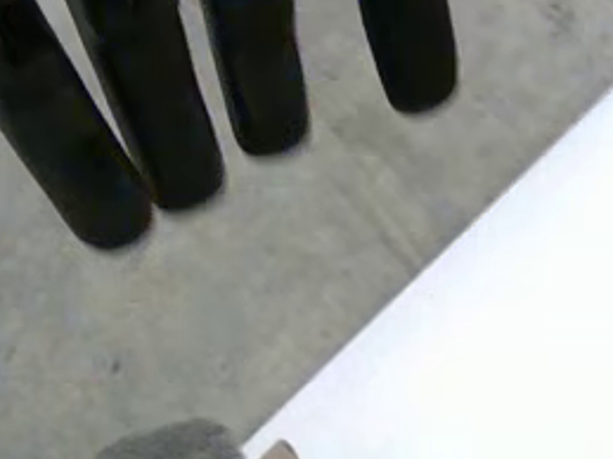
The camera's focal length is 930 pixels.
How far do you reckon point (578, 69) is from point (540, 176)?
A. 0.133 m B. 0.068 m
=> A
Could you tell me how far apart point (15, 190) and point (259, 360) really are?
A. 0.316 m B. 0.198 m C. 0.505 m D. 0.806 m
=> B
Where along the depth axis is point (540, 176), counting from the camera?
A. 0.969 m B. 0.658 m
=> B
Roughly how far is point (252, 344) from point (332, 301) in the actual scene?
A. 0.136 m B. 0.273 m C. 0.067 m
=> C
Say the depth of point (578, 69).
A. 0.343 m B. 0.158 m C. 0.743 m
=> C
What depth does the camera see point (259, 360) at?
A. 1.024 m B. 0.671 m
=> B
